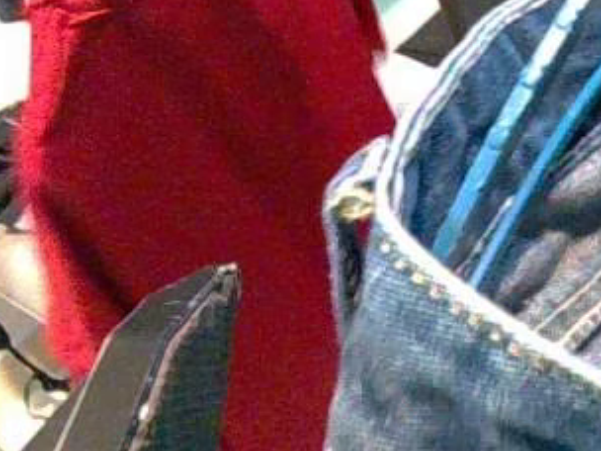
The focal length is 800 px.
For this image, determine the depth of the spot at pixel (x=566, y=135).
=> 15.4 centimetres
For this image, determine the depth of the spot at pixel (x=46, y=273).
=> 40.6 centimetres
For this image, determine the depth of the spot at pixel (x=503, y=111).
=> 14.4 centimetres
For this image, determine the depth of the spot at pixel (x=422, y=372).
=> 12.0 centimetres
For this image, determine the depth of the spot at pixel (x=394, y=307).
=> 12.0 centimetres
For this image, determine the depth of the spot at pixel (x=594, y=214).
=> 16.2 centimetres
